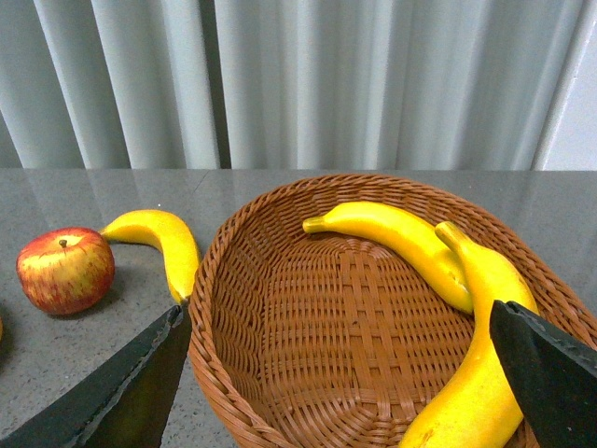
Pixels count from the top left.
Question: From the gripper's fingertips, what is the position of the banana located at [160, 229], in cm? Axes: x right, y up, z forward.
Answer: (-15.3, 2.2, 29.0)

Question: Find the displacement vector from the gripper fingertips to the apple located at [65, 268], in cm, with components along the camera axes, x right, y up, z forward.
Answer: (-20.0, -1.0, 20.2)

